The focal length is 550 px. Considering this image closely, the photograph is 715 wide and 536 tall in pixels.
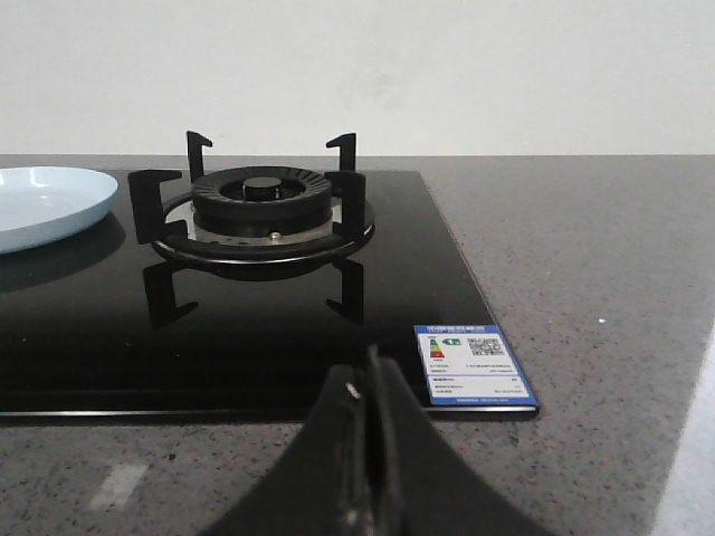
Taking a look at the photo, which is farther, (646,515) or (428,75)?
(428,75)

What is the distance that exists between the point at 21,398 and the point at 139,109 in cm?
52.3

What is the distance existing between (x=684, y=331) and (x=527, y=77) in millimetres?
465

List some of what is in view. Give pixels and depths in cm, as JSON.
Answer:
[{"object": "energy label", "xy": [474, 364], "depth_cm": 26.3}]

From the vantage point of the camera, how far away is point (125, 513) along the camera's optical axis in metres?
0.192

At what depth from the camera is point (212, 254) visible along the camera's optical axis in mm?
366

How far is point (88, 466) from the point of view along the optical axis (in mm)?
212

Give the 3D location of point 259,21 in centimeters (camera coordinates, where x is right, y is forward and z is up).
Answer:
(-11.1, 65.0, 27.4)

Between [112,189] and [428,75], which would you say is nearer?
[112,189]

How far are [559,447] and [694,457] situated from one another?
53mm

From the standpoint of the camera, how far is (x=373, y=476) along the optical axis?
9.3cm

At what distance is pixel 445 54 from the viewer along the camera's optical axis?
67.6 cm

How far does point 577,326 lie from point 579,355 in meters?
0.032

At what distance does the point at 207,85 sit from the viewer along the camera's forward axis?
67.9 cm

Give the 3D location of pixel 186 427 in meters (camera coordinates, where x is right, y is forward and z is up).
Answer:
(-0.070, 0.231, -0.072)

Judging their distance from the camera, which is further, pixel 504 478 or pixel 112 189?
pixel 112 189

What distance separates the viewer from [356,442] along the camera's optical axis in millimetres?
85

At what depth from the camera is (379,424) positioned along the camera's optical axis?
88mm
